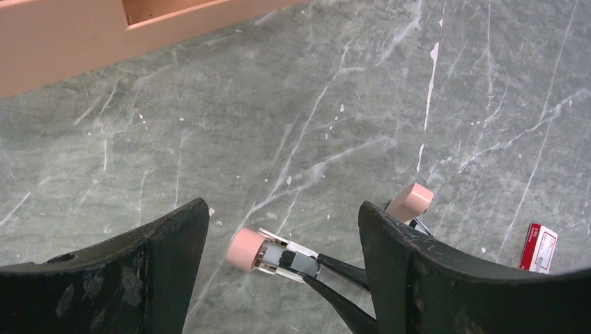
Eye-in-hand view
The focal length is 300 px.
Q1. Determine whether pixel (x=402, y=293) or pixel (x=66, y=216) is closer to the camera. Tell me briefly.
A1. Should be pixel (x=402, y=293).

Q2. How much distance lies between pixel (x=93, y=28) and pixel (x=402, y=293), point to point? Tell me briefly.
A2. Around 19.0cm.

Q3. From this vantage point, how far off is pixel (x=536, y=191)? Answer in a sentence.
A3. The depth is 38.6cm.

Q4. Of pixel (x=344, y=106) and pixel (x=60, y=159), which one is farther from the camera? Answer in a sentence.
A4. Pixel (x=344, y=106) is further.

Q5. quick q: pixel (x=306, y=271) farther from cam than pixel (x=93, y=28)? Return a boolean.
A5. true

